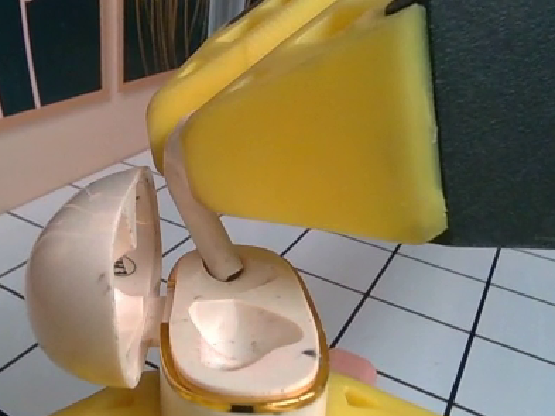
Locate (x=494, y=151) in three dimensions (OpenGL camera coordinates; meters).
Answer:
(0.031, 0.008, -0.082)

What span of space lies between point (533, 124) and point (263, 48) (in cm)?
4.8

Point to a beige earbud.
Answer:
[198,216]

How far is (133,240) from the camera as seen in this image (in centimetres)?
9.0

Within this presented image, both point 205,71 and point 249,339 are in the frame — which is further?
point 205,71

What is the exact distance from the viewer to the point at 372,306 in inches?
21.41

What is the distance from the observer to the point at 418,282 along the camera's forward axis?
593 mm

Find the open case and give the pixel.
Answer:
(246, 349)

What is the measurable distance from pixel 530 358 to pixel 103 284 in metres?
0.517

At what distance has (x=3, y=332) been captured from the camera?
1.456ft

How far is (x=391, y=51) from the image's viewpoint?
2.87 inches

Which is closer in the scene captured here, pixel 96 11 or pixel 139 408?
pixel 139 408

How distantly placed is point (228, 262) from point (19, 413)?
1.179ft

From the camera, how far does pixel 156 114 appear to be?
0.101m

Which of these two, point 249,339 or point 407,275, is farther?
point 407,275

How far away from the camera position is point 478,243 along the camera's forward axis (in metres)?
0.086

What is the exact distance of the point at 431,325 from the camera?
531 mm

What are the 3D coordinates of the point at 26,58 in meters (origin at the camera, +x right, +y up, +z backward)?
(-0.275, 0.164, -0.584)

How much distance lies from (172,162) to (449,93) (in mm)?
44
